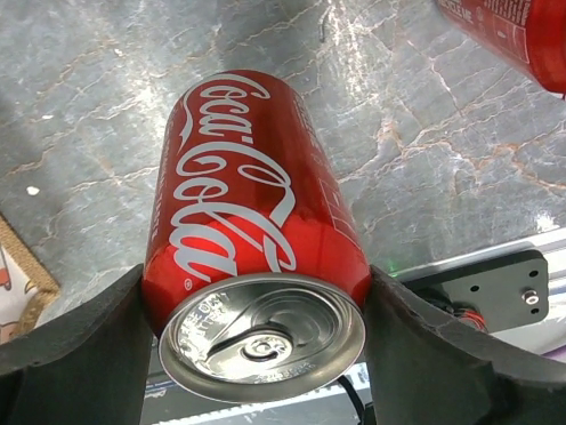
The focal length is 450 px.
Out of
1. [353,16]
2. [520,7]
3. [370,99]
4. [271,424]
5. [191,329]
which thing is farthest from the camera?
[271,424]

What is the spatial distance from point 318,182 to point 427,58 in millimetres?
149

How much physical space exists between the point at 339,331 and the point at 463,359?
0.149 ft

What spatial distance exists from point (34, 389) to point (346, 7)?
0.712ft

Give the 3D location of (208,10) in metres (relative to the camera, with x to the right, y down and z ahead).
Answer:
(-0.037, -0.100, 0.223)

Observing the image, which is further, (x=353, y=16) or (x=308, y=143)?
(x=353, y=16)

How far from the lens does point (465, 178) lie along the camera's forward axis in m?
0.282

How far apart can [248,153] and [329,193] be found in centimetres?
2.5

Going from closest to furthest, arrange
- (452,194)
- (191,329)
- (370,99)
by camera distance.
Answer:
1. (191,329)
2. (370,99)
3. (452,194)

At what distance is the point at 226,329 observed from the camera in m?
0.110

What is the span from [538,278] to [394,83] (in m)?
0.181

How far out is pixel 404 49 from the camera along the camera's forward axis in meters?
0.237

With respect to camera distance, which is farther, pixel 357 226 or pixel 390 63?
pixel 357 226

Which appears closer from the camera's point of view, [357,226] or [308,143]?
[308,143]

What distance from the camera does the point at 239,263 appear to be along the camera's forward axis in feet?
0.336

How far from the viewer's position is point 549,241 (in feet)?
1.023

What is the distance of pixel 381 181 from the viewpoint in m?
0.281

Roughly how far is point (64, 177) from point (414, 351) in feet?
0.818

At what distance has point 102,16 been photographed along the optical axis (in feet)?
0.730

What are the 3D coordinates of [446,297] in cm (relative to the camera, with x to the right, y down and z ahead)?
(11.8, 6.2, 32.5)

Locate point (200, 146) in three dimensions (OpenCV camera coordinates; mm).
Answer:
(-24, -19, 131)

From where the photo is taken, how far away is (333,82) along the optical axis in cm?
24.6

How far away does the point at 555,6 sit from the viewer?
0.127 meters
